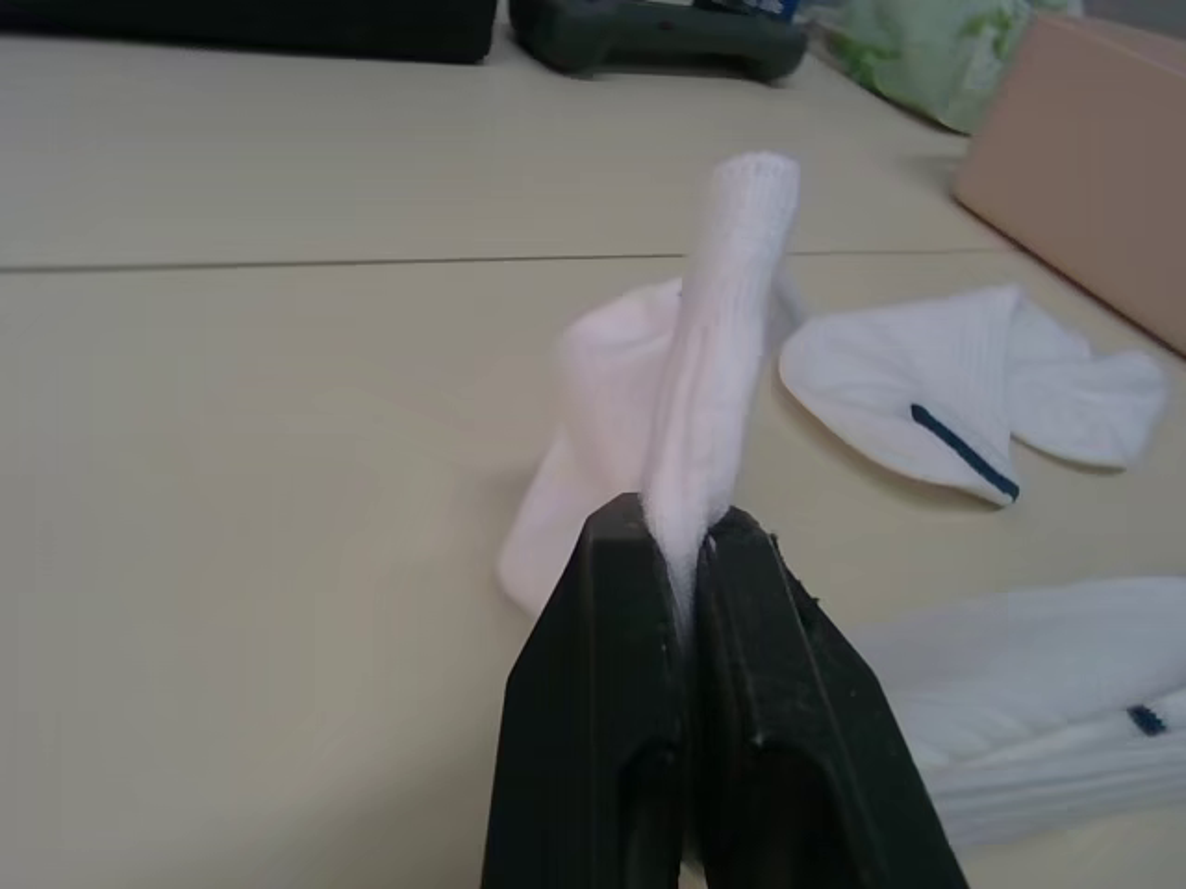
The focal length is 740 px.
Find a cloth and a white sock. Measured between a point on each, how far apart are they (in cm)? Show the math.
Cloth: pixel (929, 384), depth ≈ 25.5 cm
White sock: pixel (681, 362), depth ≈ 8.8 cm
Offset across the image ≈ 10.7 cm
Depth offset = 25.5 − 8.8 = 16.7 cm
Straight-line distance = √(offset across the image² + depth offset²) = √(10.7² + 16.7²) = 19.8 cm
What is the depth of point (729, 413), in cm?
8.4
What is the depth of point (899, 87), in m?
0.552
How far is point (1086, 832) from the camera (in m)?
0.135
